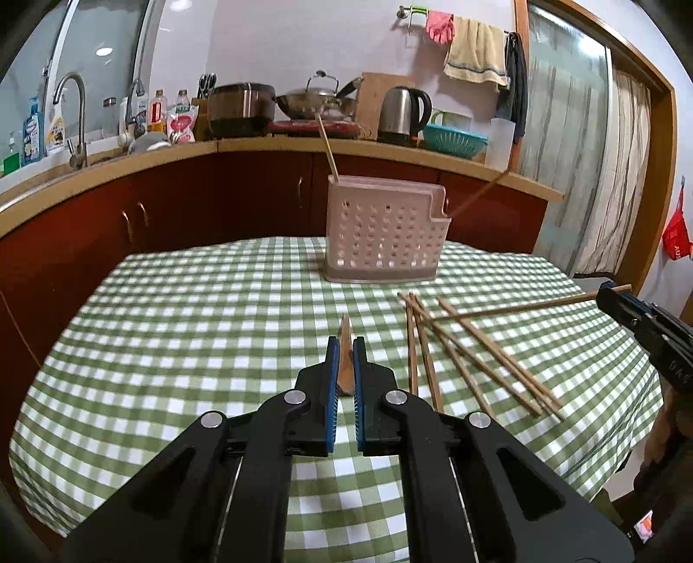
Check which of the surface at x=348, y=121 and the surface at x=208, y=273 is farther from the camera.
Answer:
The surface at x=348, y=121.
How far from the surface at x=208, y=273 is the surface at x=348, y=121 in metres?
Answer:
They're about 0.821 metres apart.
Between the surface at x=195, y=95 and the surface at x=247, y=261, what's the distance in metres?
Answer:
They're about 1.104 metres apart.
Which has the larger depth value, the surface at x=380, y=203 or the surface at x=195, y=95?
Answer:
It would be the surface at x=195, y=95.
What distance separates the surface at x=313, y=219 from the surface at x=390, y=148 in metres?
Answer:
0.323 metres or so.
At what distance from the camera does the surface at x=390, y=148 appear in metres?
Answer:
Depth: 0.659 metres.
Quick one: depth of the surface at x=313, y=219 in metres?
Answer:
It's roughly 0.822 metres from the lens.
Please report the distance between the lens and the surface at x=247, y=261. (in metres)
Answer:
Somewhere near 0.427 metres.
